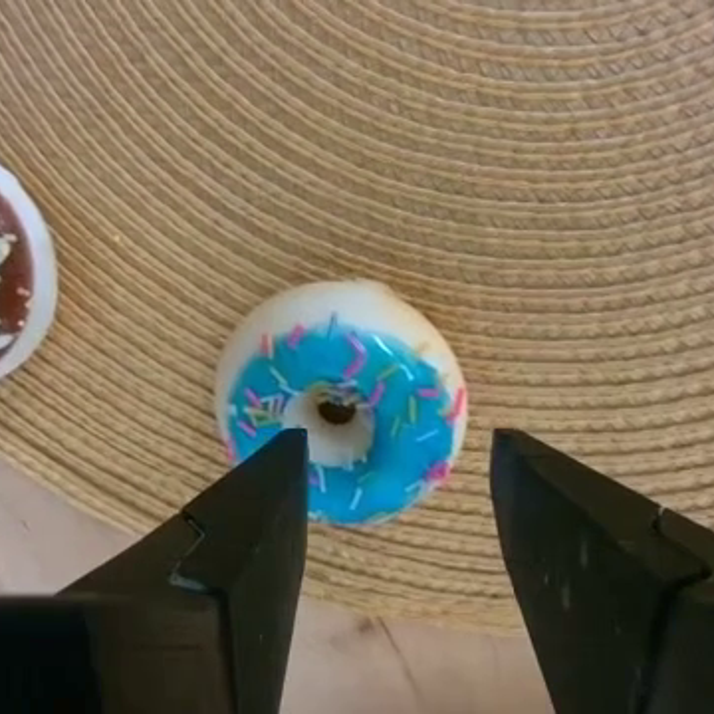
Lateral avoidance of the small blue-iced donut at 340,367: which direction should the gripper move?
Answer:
right
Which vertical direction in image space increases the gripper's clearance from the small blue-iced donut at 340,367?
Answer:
down
